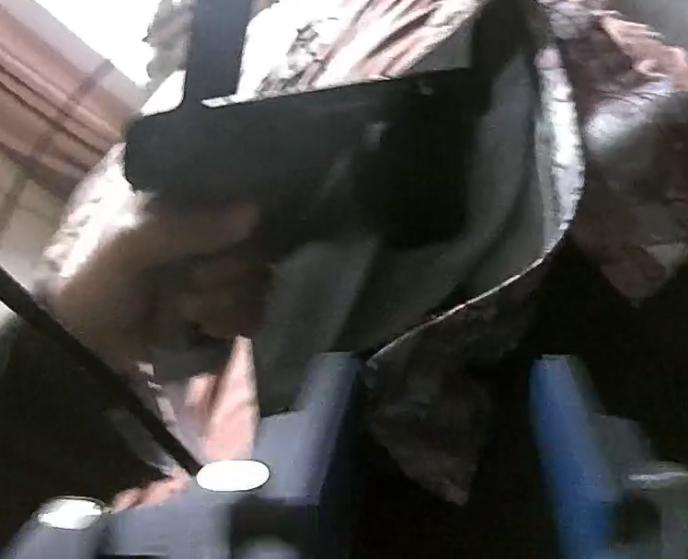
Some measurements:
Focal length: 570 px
> Guess how far the surface at (197, 545) is from the lens. Tell me briefly.
Depth: 6.9cm.
> From where this photo was taken, how far away is the surface at (647, 170)? Tell me briefly.
Its depth is about 18.8cm.
> I want to know how far the surface at (654, 491) is from the camera. Tell me briefly.
That's 6.7cm.
